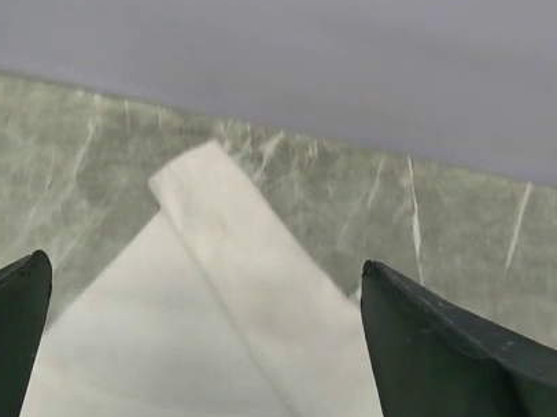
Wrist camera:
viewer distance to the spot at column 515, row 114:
11.5 inches
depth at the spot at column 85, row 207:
10.7 inches
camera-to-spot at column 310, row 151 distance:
12.7 inches
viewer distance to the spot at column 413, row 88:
10.7 inches
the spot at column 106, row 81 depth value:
11.1 inches
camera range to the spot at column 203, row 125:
11.9 inches
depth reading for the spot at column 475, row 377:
3.3 inches
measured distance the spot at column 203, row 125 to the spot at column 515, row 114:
6.5 inches
